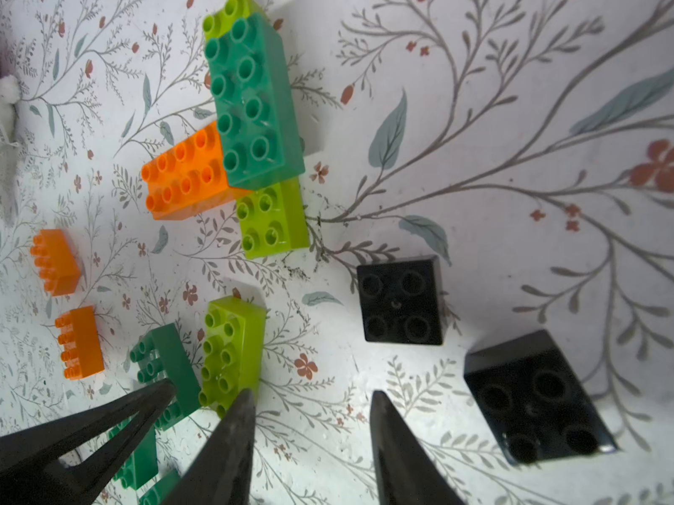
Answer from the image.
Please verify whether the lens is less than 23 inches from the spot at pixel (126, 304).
yes
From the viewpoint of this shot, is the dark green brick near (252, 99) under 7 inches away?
yes
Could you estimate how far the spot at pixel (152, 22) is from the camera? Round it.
8 inches
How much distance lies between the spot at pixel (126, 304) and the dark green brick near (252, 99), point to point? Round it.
9 inches
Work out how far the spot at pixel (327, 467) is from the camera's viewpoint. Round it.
6 inches
